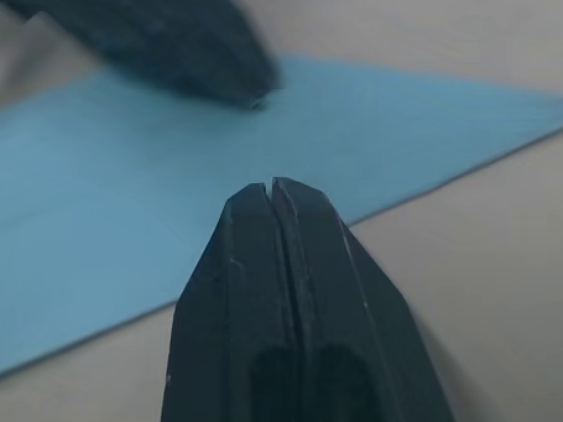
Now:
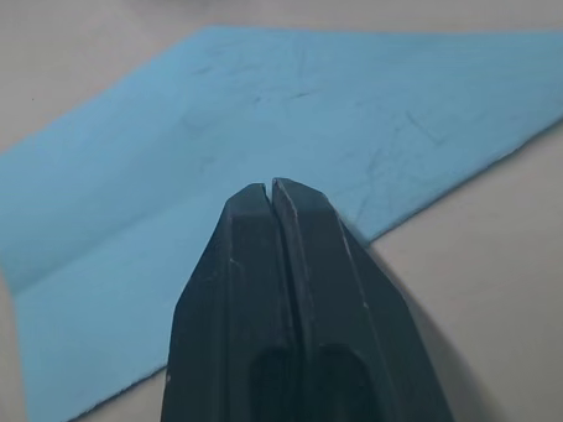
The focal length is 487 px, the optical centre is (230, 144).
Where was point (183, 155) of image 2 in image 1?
[259, 154]
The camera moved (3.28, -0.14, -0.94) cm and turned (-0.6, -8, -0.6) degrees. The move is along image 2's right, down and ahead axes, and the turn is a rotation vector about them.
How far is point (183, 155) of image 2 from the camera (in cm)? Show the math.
Match in image 1: (259, 154)
Lens distortion: small
Without the rotation = (259, 154) rotated by (0.6, 8, 0.6) degrees = (328, 150)
Shift in x = 328 − 183 = 145 px
Pixels from centre = 328 − 230 = 98 px
Depth = (focal length × move right − pixels from centre × move ahead) ÷ shift = (487 × 3.28 − 98 × (-0.94)) ÷ 145 = (1597.36 − (-92.12)) ÷ 145 = 1689.48 ÷ 145 = 11.7 cm
